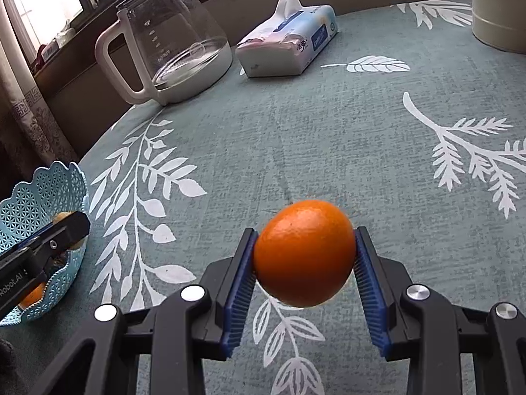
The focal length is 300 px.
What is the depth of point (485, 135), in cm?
18.9
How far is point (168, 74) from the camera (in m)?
0.42
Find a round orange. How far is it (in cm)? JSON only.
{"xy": [303, 252], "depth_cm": 9.7}
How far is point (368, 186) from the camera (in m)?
0.20
